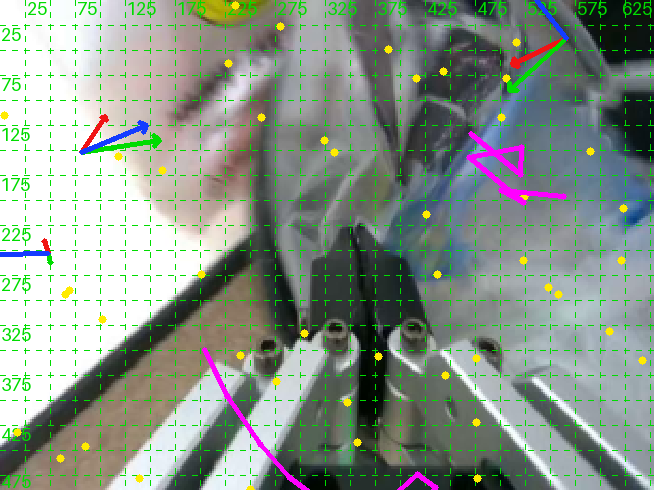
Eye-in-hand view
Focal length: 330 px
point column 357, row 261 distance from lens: 0.121 metres
